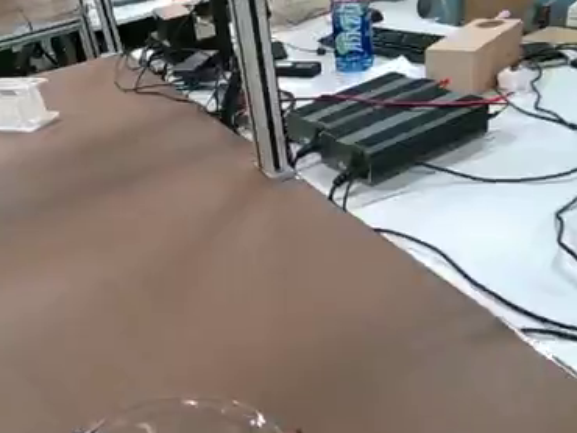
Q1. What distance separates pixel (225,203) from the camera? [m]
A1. 0.908

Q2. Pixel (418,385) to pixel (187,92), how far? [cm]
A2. 105.8

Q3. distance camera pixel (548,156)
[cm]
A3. 90.7

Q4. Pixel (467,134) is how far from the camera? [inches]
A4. 38.2

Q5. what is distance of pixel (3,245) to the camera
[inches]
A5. 34.9

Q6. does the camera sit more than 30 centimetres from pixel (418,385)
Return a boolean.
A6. True

